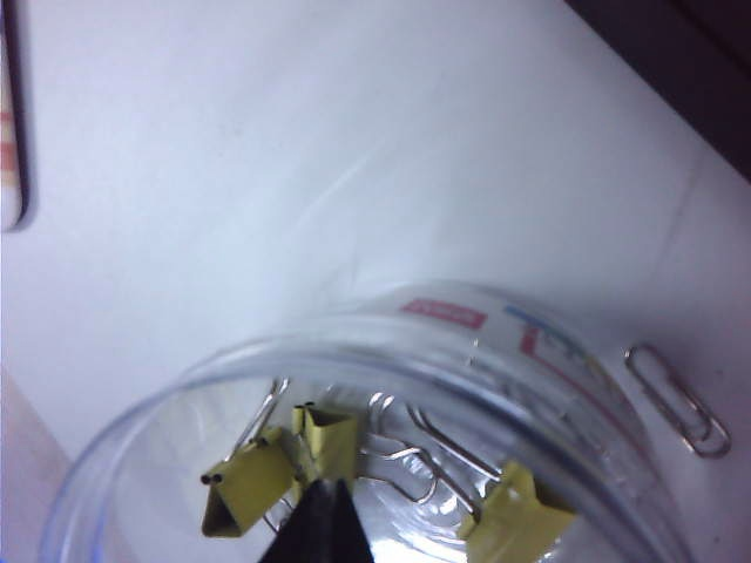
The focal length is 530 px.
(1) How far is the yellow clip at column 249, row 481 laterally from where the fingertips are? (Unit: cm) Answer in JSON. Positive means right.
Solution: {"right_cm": -2.2}
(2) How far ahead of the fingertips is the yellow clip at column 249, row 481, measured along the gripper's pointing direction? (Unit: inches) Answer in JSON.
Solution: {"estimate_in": 0.8}
